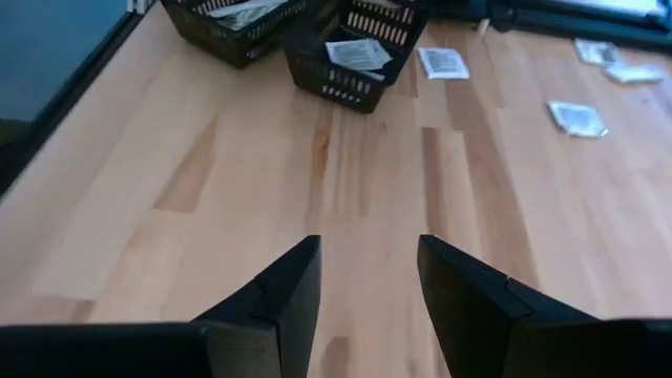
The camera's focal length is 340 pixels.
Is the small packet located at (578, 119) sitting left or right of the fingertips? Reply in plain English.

Compared with the jaws, the small packet located at (578, 119) is off to the right.

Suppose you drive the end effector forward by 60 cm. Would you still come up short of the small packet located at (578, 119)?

no

